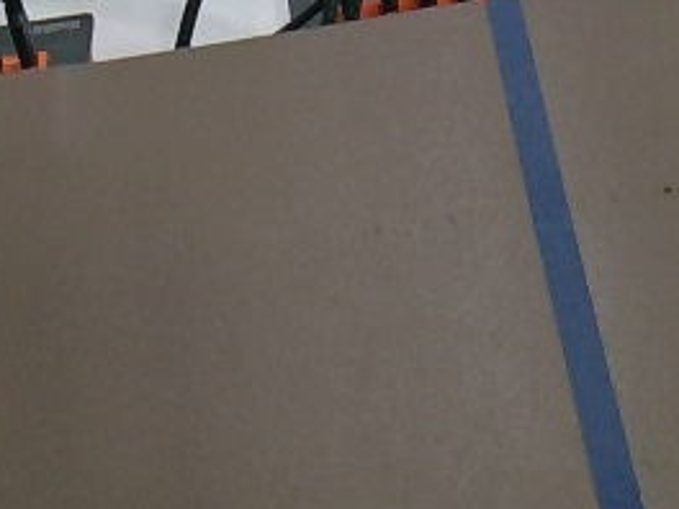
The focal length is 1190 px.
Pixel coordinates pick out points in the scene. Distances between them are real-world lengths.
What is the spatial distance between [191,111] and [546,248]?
11.2 centimetres

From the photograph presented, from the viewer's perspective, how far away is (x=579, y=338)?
31.6cm

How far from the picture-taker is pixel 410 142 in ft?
1.16

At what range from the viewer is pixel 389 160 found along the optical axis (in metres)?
0.35

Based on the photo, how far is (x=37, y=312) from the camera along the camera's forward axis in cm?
32.5

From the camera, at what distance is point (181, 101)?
366 mm

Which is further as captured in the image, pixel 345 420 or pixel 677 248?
pixel 677 248

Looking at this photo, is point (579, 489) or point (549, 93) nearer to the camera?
point (579, 489)

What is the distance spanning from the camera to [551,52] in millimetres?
371

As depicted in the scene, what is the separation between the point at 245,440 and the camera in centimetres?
30.2

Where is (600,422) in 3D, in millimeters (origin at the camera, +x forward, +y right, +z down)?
(303, 64, 42)

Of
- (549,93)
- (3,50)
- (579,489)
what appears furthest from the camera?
(3,50)

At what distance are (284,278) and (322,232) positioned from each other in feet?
0.06

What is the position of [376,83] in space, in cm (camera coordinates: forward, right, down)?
(36.6, 1.0, -5.0)

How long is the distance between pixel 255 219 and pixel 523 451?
0.10 meters

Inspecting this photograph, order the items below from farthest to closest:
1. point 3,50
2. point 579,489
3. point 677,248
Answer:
point 3,50 → point 677,248 → point 579,489

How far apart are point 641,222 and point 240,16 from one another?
241mm

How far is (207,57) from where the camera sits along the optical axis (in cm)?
37.4

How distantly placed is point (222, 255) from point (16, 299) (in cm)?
5.9

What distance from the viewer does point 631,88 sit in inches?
14.24

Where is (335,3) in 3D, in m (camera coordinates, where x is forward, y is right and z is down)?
(0.462, -0.002, -0.093)

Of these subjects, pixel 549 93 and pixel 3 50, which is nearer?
pixel 549 93

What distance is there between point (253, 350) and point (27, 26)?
211mm
